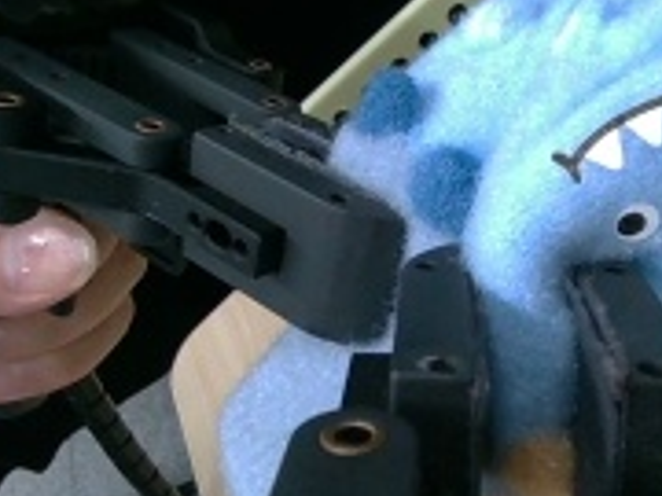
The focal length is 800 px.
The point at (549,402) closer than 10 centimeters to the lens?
yep
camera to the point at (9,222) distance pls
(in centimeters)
14.9 centimeters
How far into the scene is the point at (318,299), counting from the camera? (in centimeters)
12.7 centimeters
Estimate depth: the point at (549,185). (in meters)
0.084 meters
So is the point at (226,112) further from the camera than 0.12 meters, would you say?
yep
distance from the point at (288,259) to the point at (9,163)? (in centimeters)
4.7 centimeters
